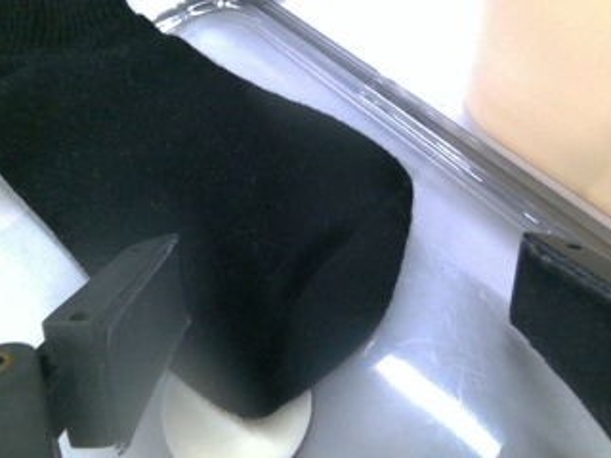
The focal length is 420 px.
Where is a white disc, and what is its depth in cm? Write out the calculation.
Pixel: (233, 430)
Endpoints: (163, 416), (310, 416)
Apparent size = 310 - 163 = 147 px
Actual size ≈ 3.6 cm
Distance = focal length · actual size / apparent size = 420 · 3.6 / 147 = 10.3 cm
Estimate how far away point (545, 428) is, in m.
0.10
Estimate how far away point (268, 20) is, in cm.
17.5
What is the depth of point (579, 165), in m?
0.11
